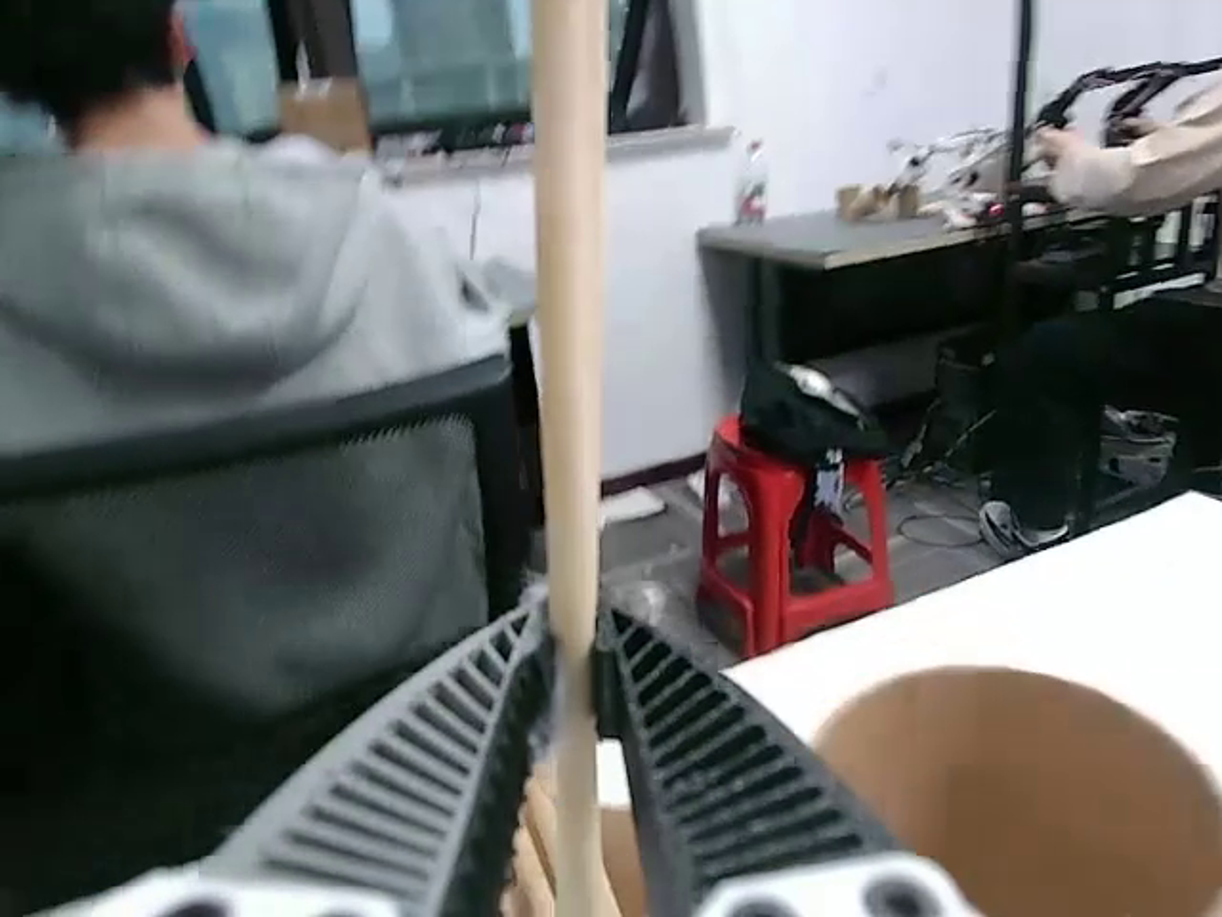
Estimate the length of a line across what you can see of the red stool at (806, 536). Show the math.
True size ~ 37.1 cm
Edge pixels: (703, 536), (886, 536)
Apparent size = 886 - 703 = 183 px
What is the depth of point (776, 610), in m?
1.551
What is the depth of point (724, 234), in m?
2.105
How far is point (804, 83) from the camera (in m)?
2.275
